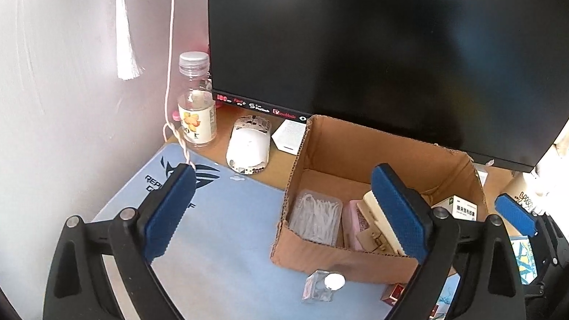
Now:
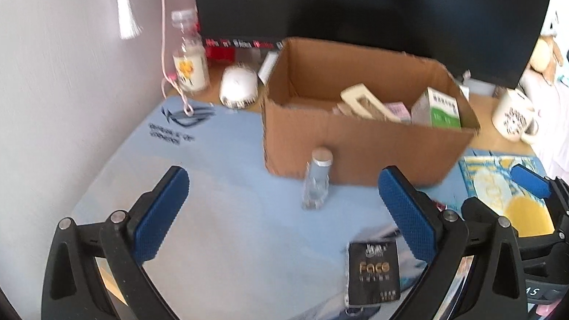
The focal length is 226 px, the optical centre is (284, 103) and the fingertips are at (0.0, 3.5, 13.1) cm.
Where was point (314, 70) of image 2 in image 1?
[336, 150]
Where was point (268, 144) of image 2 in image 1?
[277, 249]
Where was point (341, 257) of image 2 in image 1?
out of view
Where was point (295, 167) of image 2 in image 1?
[300, 268]
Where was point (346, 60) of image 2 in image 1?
[373, 144]
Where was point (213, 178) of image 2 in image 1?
[212, 259]
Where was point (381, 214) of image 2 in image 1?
[377, 310]
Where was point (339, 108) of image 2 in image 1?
[357, 204]
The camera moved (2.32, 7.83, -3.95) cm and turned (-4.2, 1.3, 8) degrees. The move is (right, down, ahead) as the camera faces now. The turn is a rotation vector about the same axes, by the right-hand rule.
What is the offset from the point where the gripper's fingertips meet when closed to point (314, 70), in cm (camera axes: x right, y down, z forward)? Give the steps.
Same point in image 1: (336, 150)
Lens distortion: small
Without the rotation = (336, 150) rotated by (4.2, -1.3, -8) degrees = (335, 126)
Disparity in y = 126 - 70 = 56 px
Pixels from centre = 126 - 103 = 23 px
Depth = (focal length · move down - pixels from centre · move ahead) / disparity = (226 · 7.83 - 23 · (-3.95)) / 56 = (1769.58 - (-90.85)) / 56 = 1860.43 / 56 = 33.2 cm
Right of the camera = (x - centre x) · depth / focal length = (314 - 284) · 33.2 / 226 = 4.4 cm
Down from the camera = (y - centre y) · depth / focal length = (70 - 103) · 33.2 / 226 = -4.8 cm
From the fingertips = (right, down, depth) - fingertips = (4.4, -4.8, 33.2) - (0.0, 3.5, 13.1) = (4.4, -8.3, 20.1) cm
Between the fingers? no
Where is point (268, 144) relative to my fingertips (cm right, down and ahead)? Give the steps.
Same point in image 1: (277, 249)
Lens distortion: too large to triangulate
Depth by eye ≈ 22.0 cm
Right of the camera = (x - centre x) · depth / focal length = (268 - 284) · 22.0 / 226 = -1.6 cm
Down from the camera = (y - centre y) · depth / focal length = (144 - 103) · 22.0 / 226 = 4.0 cm
From the fingertips = (right, down, depth) - fingertips = (-1.6, 4.0, 22.0) - (0.0, 3.5, 13.1) = (-1.6, 0.5, 8.9) cm
Between the fingers? no
